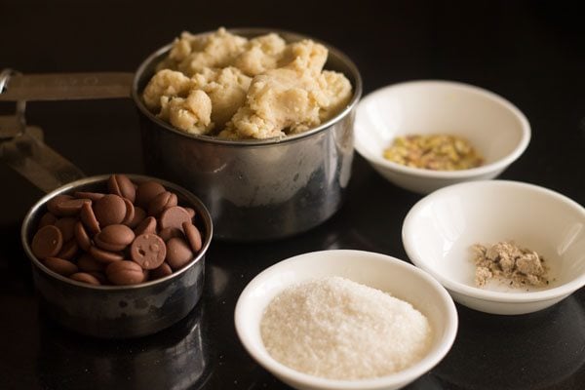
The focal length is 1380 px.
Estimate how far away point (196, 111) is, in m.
0.564
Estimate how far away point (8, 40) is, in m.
0.731
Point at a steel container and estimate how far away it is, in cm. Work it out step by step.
Location: (256, 166)
Endpoints: (143, 150), (350, 174)
Span in the image = sqrt((350 - 143)^2 + (174 - 150)^2) = 208 px
Physical span: about 8.7 cm
Depth = focal length * physical span / span in the image = 1380 * 8.7 / 208 = 57.7 cm
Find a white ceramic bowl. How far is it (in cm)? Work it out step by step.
Location: (440, 118)
Endpoints: (354, 128), (529, 132)
Span in the image = sqrt((529 - 354)^2 + (132 - 128)^2) = 175 px
Physical span: about 8.5 cm
Depth = focal length * physical span / span in the image = 1380 * 8.5 / 175 = 67.0 cm
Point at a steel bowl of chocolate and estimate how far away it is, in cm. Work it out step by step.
Location: (117, 254)
Endpoints: (27, 254), (207, 249)
Span in the image = sqrt((207 - 27)^2 + (254 - 249)^2) = 180 px
Physical span: about 7.0 cm
Depth = focal length * physical span / span in the image = 1380 * 7.0 / 180 = 53.7 cm
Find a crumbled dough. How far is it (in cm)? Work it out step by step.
Location: (245, 87)
Endpoints: (147, 85), (350, 89)
Span in the image = sqrt((350 - 147)^2 + (89 - 85)^2) = 203 px
Physical span: about 8.6 cm
Depth = focal length * physical span / span in the image = 1380 * 8.6 / 203 = 58.5 cm
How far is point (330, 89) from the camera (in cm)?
59.4
